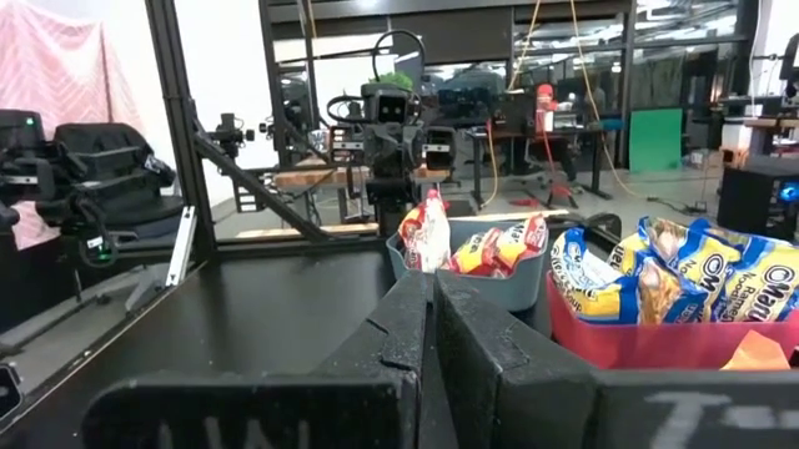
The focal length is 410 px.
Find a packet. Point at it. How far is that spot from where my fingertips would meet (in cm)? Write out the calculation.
Where the fingertips would meet: at (438, 294), depth ≈ 10.9 cm
Packet: at (522, 238), depth ≈ 50.1 cm
Ahead = object depth − fingertip depth = 50.1 − 10.9 = 39.2 cm
Right of the fingertips ≈ 14.2 cm
Down from the fingertips ≈ -0.1 cm
Straight-line distance = √(ahead² + right² + down²) = √(39.2² + 14.2² + (-0.1)²) = 41.7 cm
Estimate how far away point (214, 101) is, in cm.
341.1
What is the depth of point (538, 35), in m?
3.876
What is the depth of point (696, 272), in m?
0.359
